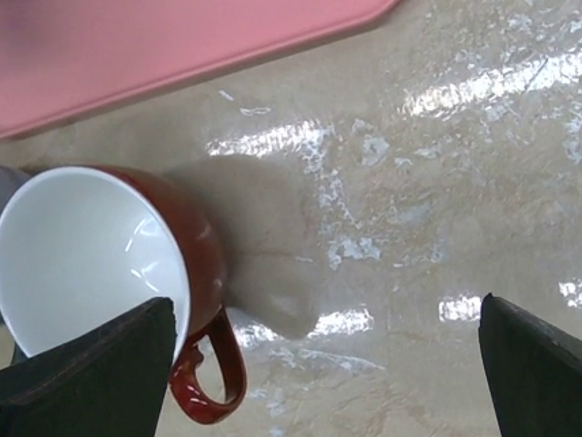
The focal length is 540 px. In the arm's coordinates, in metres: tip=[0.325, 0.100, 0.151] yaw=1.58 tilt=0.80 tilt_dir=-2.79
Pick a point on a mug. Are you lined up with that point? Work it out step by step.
Mug: pixel (91, 240)
Going straight down, the gripper lands at: (412, 245)
Offset right in the picture ≈ -0.175 m
Offset up in the picture ≈ 0.000 m
Picture right, in the arm's axes = (cos(yaw), sin(yaw)) = (cos(1.58), sin(1.58)) = (-0.009, 1.000)
Picture up, in the arm's axes = (-sin(yaw), cos(yaw)) = (-1.000, -0.009)
Move = offset right × picture right + offset up × picture up = -0.175 × (-0.009, 1.000) + 0.000 × (-1.000, -0.009) = (0.002, -0.175) m
Target = tip + move = (0.325, 0.100) + (0.002, -0.175) = (0.327, -0.075) m
Distance to move = √(0.002² + (-0.175)²) = 0.175 m
Lined up (within 0.02 m)? 0.175 ≥ 0.02, so no
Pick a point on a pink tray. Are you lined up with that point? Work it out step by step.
Pink tray: pixel (121, 4)
Going straight down, the gripper lands at: (412, 245)
Offset right in the picture ≈ -0.167 m
Offset up in the picture ≈ 0.132 m
Picture right, in the arm's axes = (cos(yaw), sin(yaw)) = (cos(1.58), sin(1.58)) = (-0.009, 1.000)
Picture up, in the arm's axes = (-sin(yaw), cos(yaw)) = (-1.000, -0.009)
Move = offset right × picture right + offset up × picture up = -0.167 × (-0.009, 1.000) + 0.132 × (-1.000, -0.009) = (-0.130, -0.168) m
Target = tip + move = (0.325, 0.100) + (-0.130, -0.168) = (0.195, -0.068) m
Distance to move = √((-0.130)² + (-0.168)²) = 0.212 m
Lined up (within 0.02 m)? 0.212 ≥ 0.02, so no
